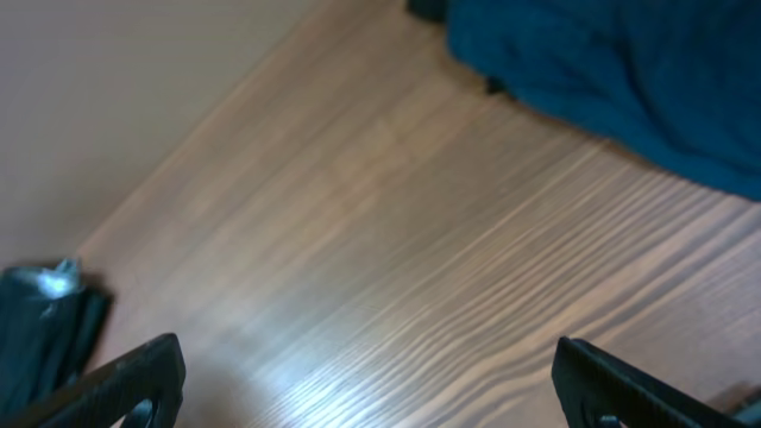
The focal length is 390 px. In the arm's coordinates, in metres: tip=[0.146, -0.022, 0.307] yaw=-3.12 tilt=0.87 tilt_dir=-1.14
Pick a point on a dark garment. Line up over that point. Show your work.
Dark garment: at (637, 67)
Going straight down, the gripper lands at: (519, 353)
Gap right in the picture ~ 0.136 m
Gap up in the picture ~ 0.248 m
Picture right, in the arm's axes = (cos(yaw), sin(yaw)) = (cos(-3.12), sin(-3.12)) = (-1.000, -0.022)
Picture up, in the arm's axes = (-sin(yaw), cos(yaw)) = (0.022, -1.000)
Move = gap right * picture right + gap up * picture up = 0.136 * (-1.000, -0.022) + 0.248 * (0.022, -1.000) = (-0.131, -0.251) m
Goal = tip + move = (0.146, -0.022) + (-0.131, -0.251) = (0.015, -0.273) m
Length of the move = sqrt((-0.131)**2 + (-0.251)**2) = 0.283 m
Lined up before the move (within 0.02 m)? 0.283 >= 0.02, so no
